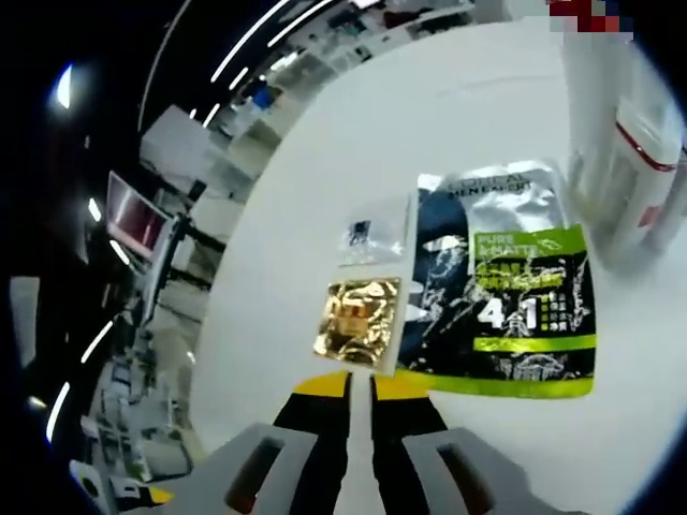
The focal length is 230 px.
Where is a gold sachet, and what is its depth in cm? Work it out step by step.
Location: (356, 324)
Endpoints: (349, 361), (365, 280)
Span in pixels = √((365 - 349)² + (361 - 280)²) = 83 px
Physical span ≈ 6.3 cm
Depth = focal length · physical span / span in pixels = 230 · 6.3 / 83 = 17.5 cm
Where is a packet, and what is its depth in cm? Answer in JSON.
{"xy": [505, 324], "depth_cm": 10.1}
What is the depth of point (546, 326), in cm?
8.5
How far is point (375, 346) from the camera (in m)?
0.148
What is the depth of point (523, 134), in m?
0.137
